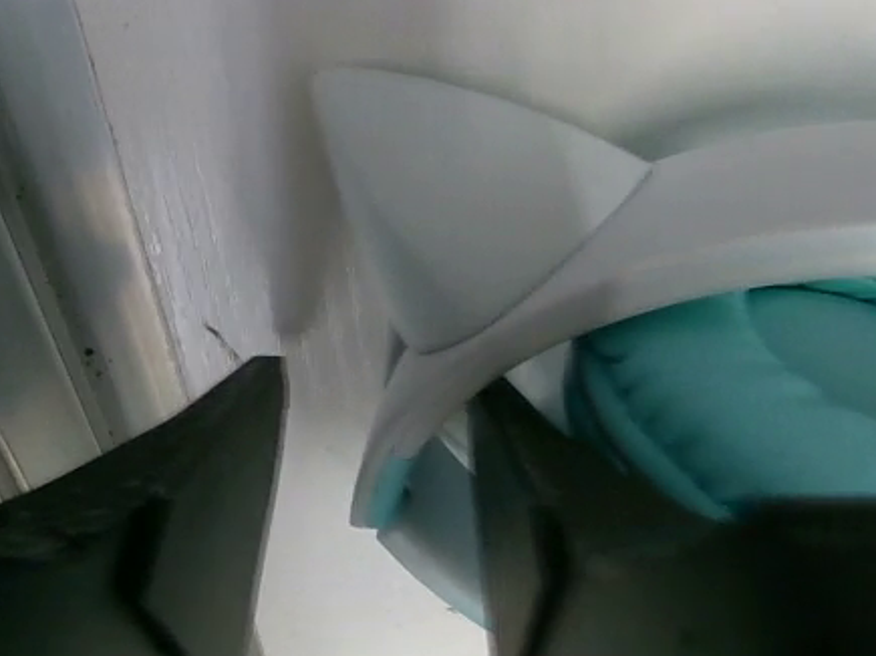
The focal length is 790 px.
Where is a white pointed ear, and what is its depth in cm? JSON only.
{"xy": [472, 192], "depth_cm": 11.4}
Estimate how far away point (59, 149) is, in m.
0.142
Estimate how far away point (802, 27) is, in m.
0.129
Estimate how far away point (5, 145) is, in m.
0.146
